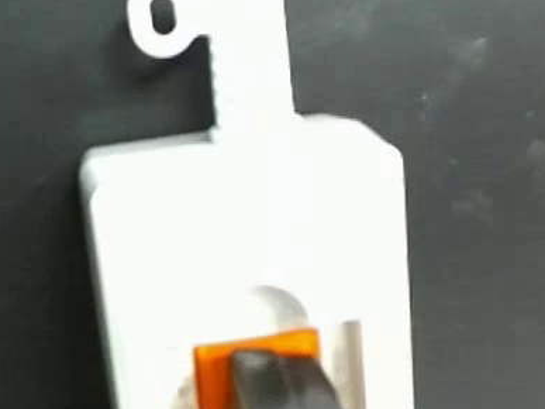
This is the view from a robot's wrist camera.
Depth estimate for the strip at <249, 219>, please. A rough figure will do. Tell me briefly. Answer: Estimated at 165 millimeters.
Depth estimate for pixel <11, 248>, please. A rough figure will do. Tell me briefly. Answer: Estimated at 197 millimeters.
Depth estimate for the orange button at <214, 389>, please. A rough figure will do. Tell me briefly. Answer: Estimated at 169 millimeters.
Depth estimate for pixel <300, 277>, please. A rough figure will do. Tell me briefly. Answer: Estimated at 168 millimeters.
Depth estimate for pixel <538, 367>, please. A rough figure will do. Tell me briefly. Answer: Estimated at 227 millimeters.
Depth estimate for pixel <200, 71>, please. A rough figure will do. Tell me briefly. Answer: Estimated at 198 millimeters.
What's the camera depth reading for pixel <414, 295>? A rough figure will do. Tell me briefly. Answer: Close to 218 millimeters.
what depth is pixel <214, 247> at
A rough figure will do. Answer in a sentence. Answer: I'd say 165 millimeters.
